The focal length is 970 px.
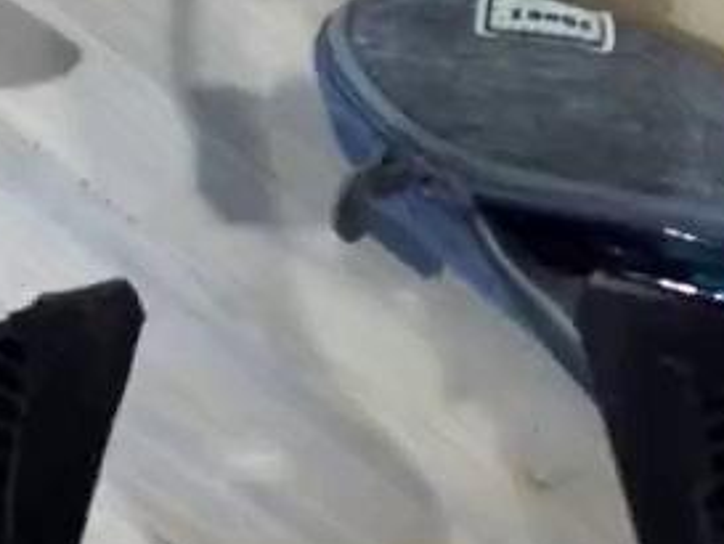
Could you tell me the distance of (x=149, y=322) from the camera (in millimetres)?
365

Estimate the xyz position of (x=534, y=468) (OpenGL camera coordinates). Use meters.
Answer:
(0.066, -0.075, -0.374)

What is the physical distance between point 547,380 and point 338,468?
9.0cm

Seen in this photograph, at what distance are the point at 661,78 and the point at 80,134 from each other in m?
0.196

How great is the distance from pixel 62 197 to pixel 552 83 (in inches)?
7.44

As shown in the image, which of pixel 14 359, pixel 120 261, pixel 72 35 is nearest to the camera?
pixel 14 359

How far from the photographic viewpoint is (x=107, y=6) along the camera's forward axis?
316mm

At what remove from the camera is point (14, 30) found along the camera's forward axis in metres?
0.323

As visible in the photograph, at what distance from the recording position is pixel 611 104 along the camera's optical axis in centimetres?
23.9

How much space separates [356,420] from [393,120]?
165 mm

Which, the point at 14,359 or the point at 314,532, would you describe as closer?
the point at 14,359

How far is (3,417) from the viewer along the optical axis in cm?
14.5

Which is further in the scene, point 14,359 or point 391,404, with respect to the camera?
point 391,404

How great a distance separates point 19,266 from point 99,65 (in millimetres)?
86

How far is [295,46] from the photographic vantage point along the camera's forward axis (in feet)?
1.036

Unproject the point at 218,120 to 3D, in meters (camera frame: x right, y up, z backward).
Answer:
(-0.049, 0.052, -0.329)

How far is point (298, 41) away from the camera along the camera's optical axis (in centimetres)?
31.5

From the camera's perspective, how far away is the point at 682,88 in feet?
0.816

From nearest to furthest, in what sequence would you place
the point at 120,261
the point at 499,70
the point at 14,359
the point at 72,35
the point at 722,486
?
the point at 722,486
the point at 14,359
the point at 499,70
the point at 72,35
the point at 120,261

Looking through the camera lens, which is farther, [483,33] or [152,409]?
[152,409]

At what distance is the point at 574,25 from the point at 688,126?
0.149ft

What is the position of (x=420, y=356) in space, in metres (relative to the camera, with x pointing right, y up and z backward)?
(0.021, -0.031, -0.359)

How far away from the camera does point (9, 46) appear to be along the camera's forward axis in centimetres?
32.6
